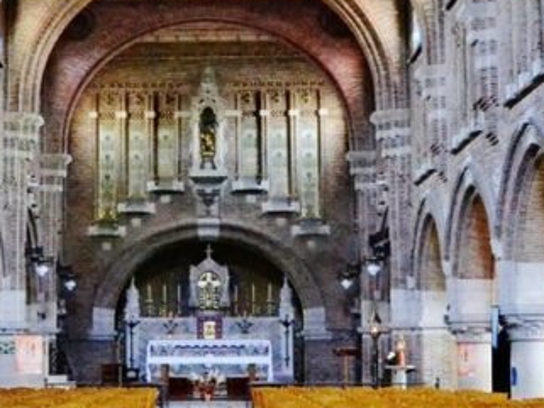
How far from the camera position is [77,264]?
129ft

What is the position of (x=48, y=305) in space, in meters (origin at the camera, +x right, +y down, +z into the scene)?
(-6.90, 3.13, 35.03)

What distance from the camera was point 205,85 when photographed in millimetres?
39745

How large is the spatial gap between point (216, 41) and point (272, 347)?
35.0ft

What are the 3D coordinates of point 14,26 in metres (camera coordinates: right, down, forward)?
(-7.31, -5.04, 32.52)

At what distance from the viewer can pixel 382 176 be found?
1412 inches

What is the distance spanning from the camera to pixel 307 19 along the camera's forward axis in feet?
123

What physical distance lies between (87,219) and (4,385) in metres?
10.2

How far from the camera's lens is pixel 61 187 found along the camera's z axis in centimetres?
3748

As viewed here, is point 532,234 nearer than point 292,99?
Yes

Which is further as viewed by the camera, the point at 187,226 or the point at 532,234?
the point at 187,226

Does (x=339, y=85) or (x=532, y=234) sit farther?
(x=339, y=85)

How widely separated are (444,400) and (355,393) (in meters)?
3.21

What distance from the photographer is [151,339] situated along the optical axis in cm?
3670

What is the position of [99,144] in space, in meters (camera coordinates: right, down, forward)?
(-6.04, -2.07, 40.04)

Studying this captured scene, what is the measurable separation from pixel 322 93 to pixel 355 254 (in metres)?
5.74

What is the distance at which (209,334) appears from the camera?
120ft

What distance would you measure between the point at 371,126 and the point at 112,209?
9.19 m

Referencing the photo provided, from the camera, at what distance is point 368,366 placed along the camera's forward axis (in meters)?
35.8

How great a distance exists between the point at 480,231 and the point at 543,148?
21.3 ft

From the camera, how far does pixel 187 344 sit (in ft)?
110
